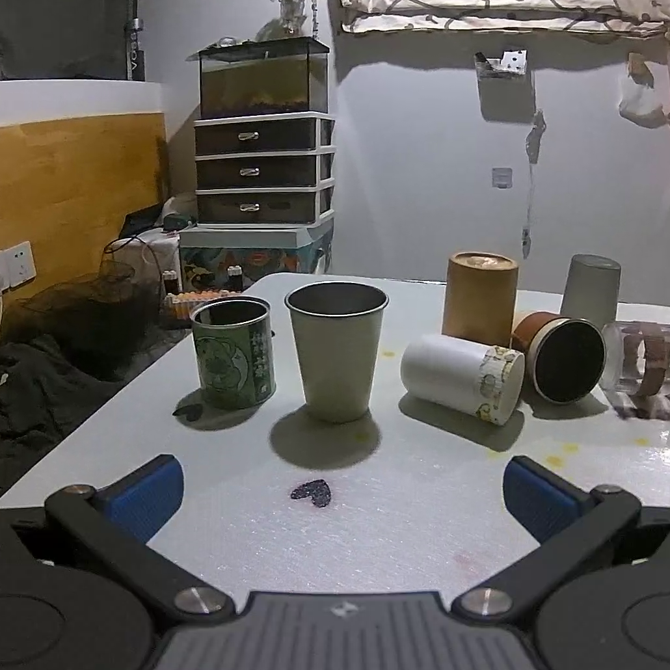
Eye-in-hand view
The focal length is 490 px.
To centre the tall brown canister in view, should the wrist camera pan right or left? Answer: right
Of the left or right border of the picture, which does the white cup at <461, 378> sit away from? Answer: left
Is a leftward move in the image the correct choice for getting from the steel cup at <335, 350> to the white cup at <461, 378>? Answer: no
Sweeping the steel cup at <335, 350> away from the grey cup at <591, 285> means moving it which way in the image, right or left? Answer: left
